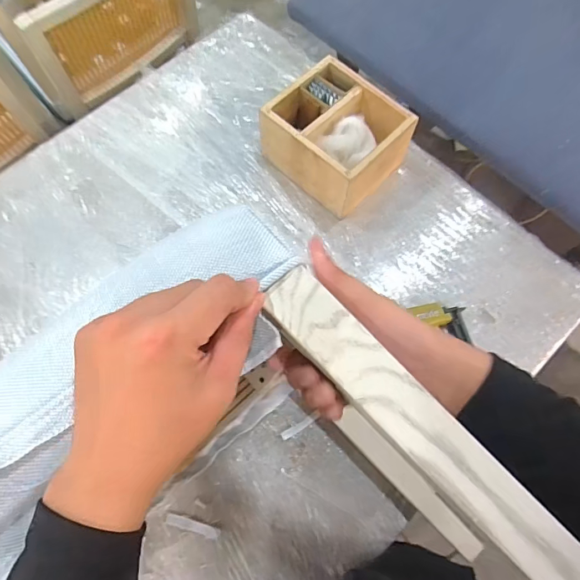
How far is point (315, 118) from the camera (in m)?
0.75
